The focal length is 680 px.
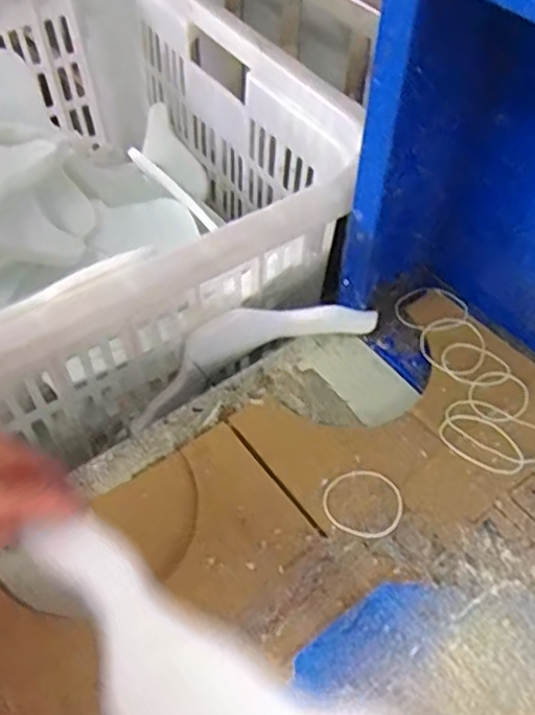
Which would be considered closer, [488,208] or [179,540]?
[179,540]

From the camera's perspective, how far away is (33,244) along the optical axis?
0.620 meters

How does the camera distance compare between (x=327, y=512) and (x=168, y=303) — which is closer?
(x=327, y=512)

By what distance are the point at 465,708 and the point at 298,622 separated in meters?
0.111

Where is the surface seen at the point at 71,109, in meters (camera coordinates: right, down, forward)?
(-0.277, -0.350, 0.948)

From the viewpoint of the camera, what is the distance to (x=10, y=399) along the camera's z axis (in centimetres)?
54.2

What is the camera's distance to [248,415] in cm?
54.9

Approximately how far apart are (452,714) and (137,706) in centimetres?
21.9

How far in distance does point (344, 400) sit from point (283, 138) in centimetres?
28.6

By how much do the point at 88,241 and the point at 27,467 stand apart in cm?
40.8

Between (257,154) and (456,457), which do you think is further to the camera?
(257,154)

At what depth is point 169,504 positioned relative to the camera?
0.500 metres

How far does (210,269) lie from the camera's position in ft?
1.681

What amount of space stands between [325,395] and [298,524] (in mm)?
126

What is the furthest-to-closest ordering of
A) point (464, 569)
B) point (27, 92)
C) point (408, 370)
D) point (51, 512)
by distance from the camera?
1. point (27, 92)
2. point (408, 370)
3. point (464, 569)
4. point (51, 512)

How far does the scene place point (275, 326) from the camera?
60.3 centimetres

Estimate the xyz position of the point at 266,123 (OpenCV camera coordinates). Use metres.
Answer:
(-0.001, -0.243, 0.704)

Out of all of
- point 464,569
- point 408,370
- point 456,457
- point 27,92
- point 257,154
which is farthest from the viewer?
point 27,92

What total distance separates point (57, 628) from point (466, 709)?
0.854ft

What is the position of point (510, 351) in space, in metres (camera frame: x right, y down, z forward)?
(0.211, -0.005, 0.595)

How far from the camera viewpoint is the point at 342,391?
583mm

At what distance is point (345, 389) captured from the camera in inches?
23.01

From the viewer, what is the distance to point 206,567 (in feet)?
1.550
